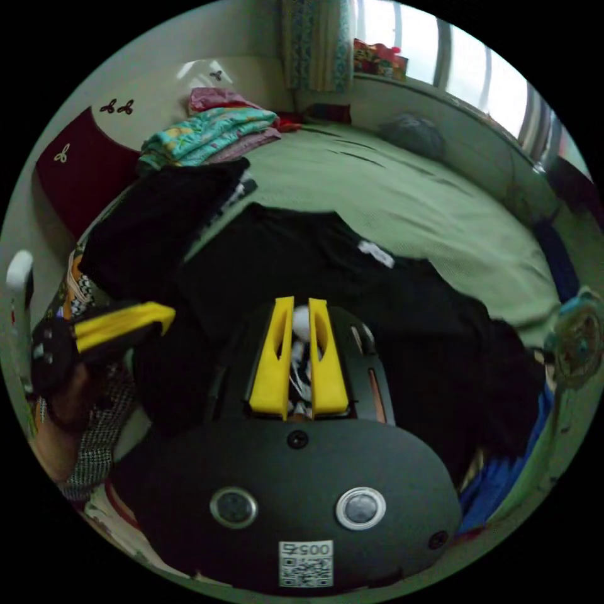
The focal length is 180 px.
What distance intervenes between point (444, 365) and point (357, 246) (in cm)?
32.8

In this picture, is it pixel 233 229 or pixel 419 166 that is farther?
pixel 419 166

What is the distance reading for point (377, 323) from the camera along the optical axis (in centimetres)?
32.3

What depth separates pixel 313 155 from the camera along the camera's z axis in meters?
0.708

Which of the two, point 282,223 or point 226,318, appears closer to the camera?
point 226,318

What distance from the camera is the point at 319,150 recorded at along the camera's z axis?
756 millimetres

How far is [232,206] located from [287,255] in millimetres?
296

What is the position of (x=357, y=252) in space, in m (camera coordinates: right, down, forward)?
(0.127, -0.131, 0.402)

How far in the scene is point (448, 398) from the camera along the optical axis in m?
0.246

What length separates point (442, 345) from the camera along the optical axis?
29.2cm

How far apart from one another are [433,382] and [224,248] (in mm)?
527

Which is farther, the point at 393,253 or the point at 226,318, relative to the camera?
the point at 393,253

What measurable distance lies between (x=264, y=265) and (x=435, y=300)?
1.304 ft

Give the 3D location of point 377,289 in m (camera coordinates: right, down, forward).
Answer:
(0.159, -0.038, 0.361)

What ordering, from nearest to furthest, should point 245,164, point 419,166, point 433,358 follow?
point 433,358 → point 245,164 → point 419,166

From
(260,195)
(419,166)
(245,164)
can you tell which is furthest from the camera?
(419,166)

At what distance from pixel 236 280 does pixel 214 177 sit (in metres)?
0.311

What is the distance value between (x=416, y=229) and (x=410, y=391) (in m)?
0.457

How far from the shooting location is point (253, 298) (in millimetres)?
342

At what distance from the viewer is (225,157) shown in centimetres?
71.1

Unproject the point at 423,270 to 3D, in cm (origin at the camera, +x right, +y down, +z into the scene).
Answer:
(30.0, -9.3, 38.2)

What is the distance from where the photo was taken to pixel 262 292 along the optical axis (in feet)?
1.144

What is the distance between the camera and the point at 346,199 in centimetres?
50.6
